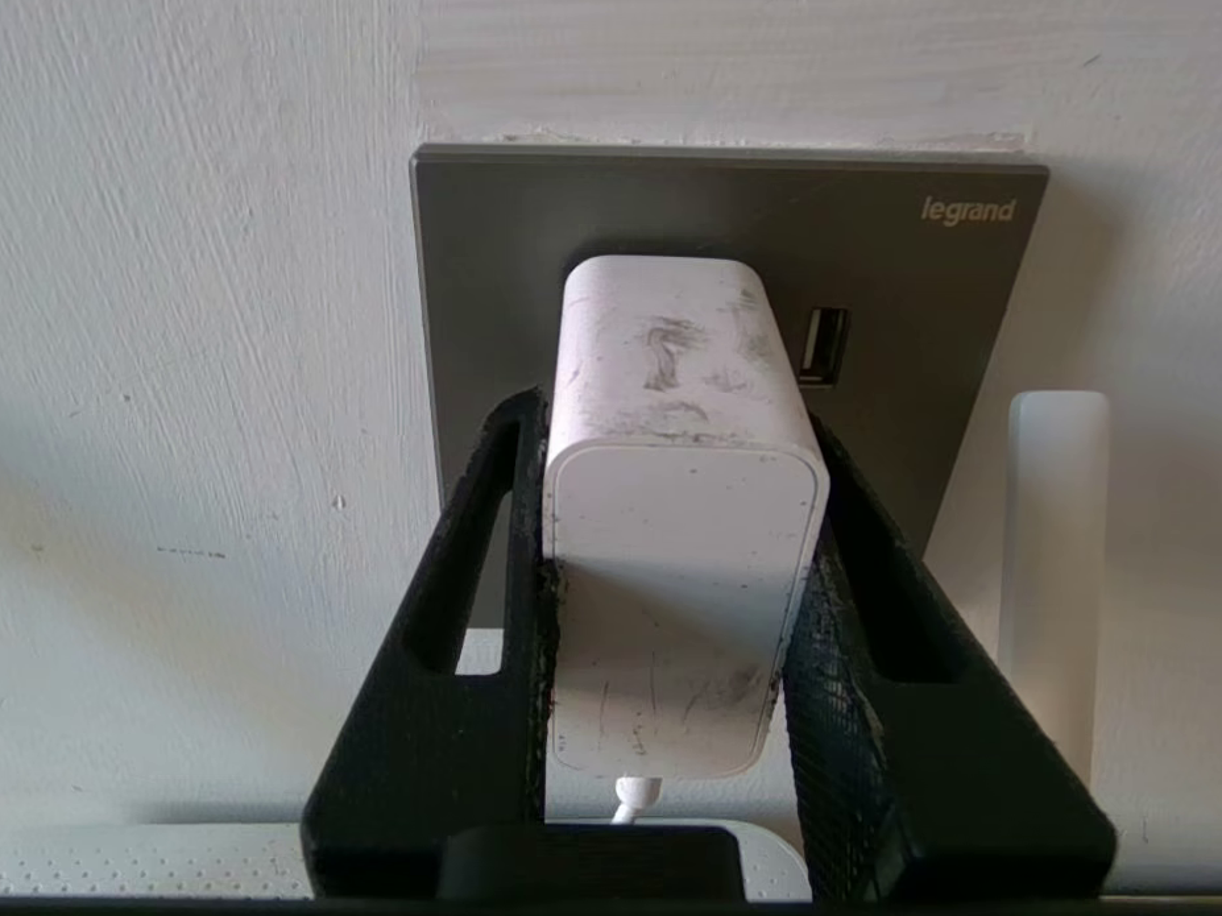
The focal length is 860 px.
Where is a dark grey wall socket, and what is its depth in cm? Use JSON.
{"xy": [922, 301], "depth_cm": 13.1}
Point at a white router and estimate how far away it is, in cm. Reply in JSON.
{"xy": [117, 862], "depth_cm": 20.1}
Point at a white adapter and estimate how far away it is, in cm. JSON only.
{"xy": [679, 500], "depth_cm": 9.4}
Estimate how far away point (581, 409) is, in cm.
9.6
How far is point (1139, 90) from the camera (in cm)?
12.2
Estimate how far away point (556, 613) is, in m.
0.10
